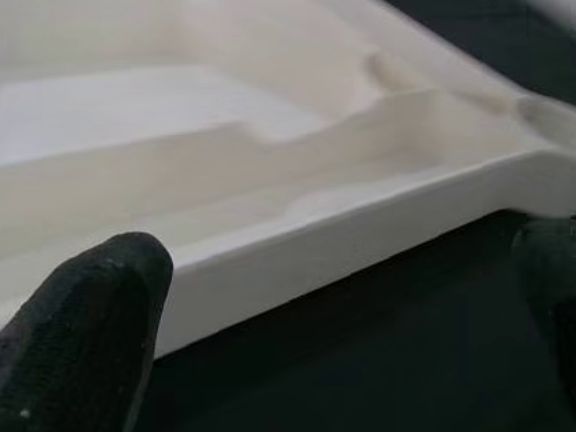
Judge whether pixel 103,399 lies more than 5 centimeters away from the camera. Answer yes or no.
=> Yes
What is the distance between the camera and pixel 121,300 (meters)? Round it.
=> Approx. 0.08 meters
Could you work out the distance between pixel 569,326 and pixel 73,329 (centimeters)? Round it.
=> Approx. 7 centimeters
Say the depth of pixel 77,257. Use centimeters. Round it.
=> Approx. 8 centimeters
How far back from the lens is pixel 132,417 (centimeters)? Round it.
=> Approx. 8 centimeters
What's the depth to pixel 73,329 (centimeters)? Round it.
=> Approx. 7 centimeters
